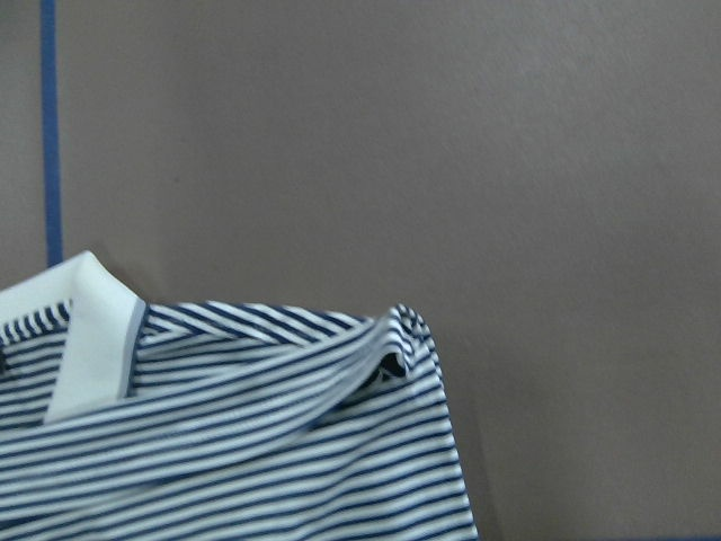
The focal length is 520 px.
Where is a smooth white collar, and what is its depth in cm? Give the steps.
Position in the image: (94, 377)
Opposite edges: (53, 267), (112, 404)
Size in the image = √((112 - 53)² + (404 - 267)²) = 149 px
Actual size ≈ 7.7 cm
Depth = focal length × actual size / size in the image = 520 × 7.7 / 149 = 26.9 cm
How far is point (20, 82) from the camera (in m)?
0.289
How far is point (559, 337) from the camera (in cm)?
21.8
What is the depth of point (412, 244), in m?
0.235
